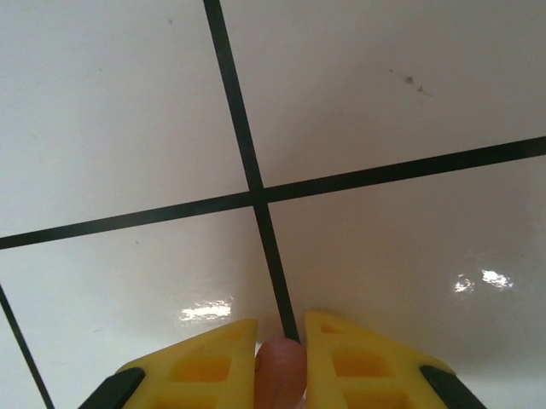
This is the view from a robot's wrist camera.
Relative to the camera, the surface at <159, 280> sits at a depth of 0.100 m.
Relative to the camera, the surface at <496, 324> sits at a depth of 0.082 m.
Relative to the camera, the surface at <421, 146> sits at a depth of 0.075 m.
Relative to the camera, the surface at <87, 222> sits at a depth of 0.100 m.
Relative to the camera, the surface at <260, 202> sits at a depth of 0.087 m.
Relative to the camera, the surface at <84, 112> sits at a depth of 0.090 m.
